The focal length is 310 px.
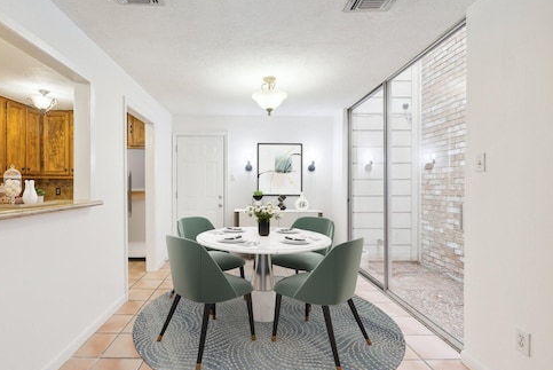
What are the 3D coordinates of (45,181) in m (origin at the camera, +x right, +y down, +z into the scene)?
(-3.49, -0.05, 4.28)

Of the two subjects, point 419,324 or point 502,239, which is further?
point 419,324

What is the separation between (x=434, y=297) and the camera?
3211 millimetres

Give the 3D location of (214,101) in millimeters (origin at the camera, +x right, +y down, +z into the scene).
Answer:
(-860, -1132, 4143)

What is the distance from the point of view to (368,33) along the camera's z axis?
240cm

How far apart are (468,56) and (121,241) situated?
3.10 metres

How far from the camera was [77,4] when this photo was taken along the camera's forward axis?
181 cm

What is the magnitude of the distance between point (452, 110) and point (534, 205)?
2.21 meters

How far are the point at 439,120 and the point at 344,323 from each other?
2540 millimetres

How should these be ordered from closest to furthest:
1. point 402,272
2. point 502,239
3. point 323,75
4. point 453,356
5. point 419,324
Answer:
point 502,239 < point 453,356 < point 419,324 < point 323,75 < point 402,272

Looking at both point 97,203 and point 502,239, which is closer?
point 502,239

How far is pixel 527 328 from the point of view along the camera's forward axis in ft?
5.52

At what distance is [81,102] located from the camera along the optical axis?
2183 mm

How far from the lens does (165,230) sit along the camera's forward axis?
439 cm

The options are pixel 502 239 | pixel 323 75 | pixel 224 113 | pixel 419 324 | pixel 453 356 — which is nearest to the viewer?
pixel 502 239

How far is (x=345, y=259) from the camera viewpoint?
6.50ft

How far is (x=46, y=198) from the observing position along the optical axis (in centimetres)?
439

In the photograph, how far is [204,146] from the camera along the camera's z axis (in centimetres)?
492

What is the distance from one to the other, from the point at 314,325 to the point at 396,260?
6.68 feet

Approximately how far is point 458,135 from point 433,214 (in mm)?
923

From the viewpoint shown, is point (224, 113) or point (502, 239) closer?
point (502, 239)

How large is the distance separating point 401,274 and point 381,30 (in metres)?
2.71

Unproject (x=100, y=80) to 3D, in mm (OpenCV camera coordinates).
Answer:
(-1449, -852, 2393)
